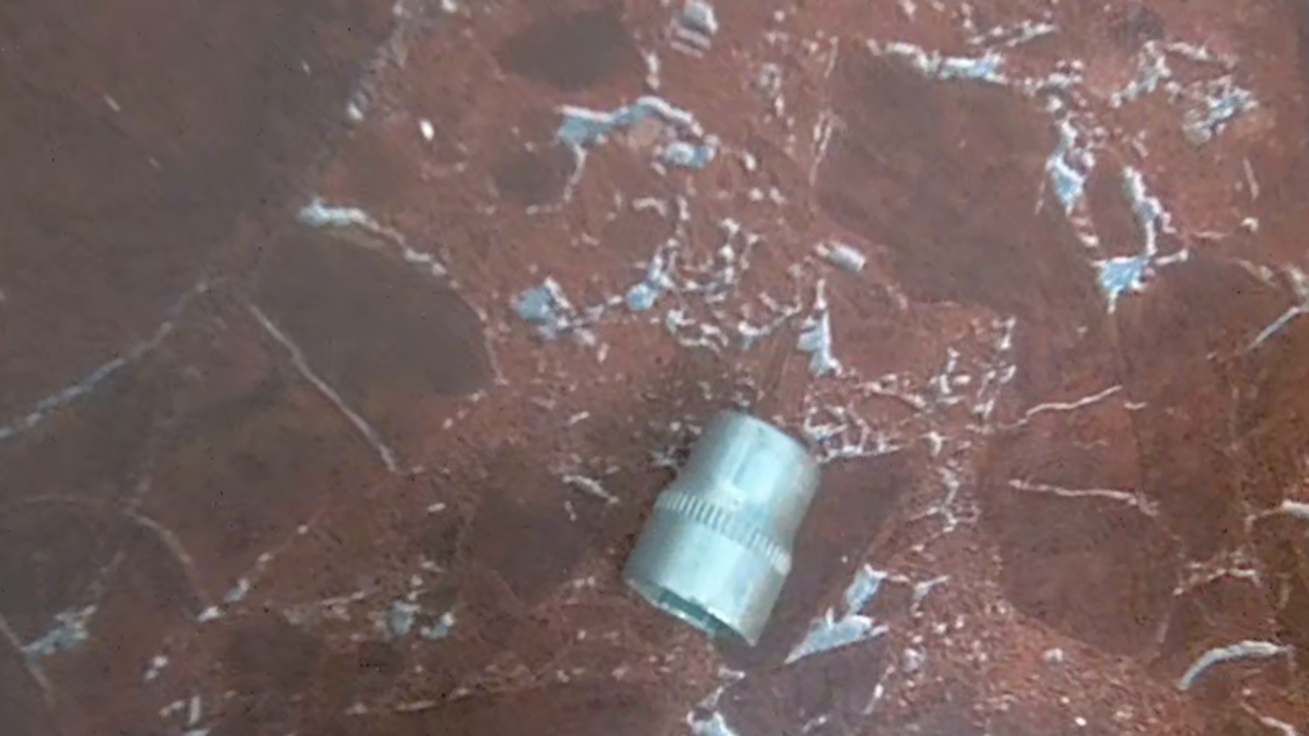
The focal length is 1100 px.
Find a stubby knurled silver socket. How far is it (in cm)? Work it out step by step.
Location: (707, 565)
Opposite edges: (684, 621), (772, 427)
Apparent size = sqrt((772 - 684)^2 + (621 - 427)^2) = 213 px
Actual size: about 2.4 cm
Distance = focal length * actual size / apparent size = 1100 * 2.4 / 213 = 12.4 cm
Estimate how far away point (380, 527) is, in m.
0.137
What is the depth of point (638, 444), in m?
0.143
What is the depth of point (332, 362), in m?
0.135
